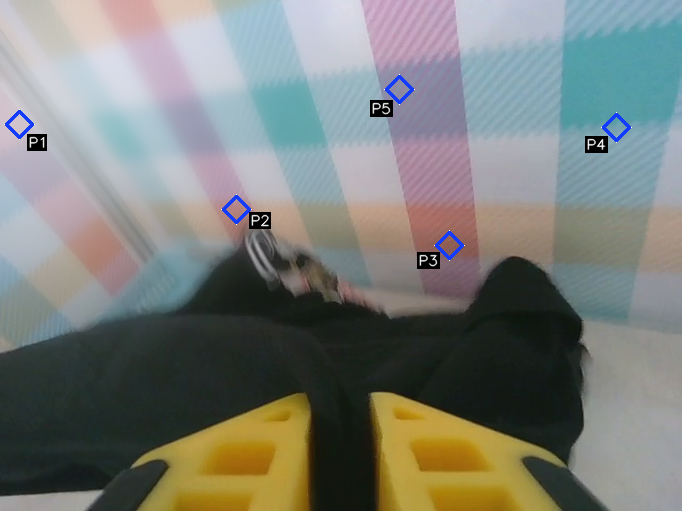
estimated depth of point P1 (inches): 27.1
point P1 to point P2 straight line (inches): 15.2
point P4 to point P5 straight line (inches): 8.2
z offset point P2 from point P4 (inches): 12.5
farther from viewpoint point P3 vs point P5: point P3
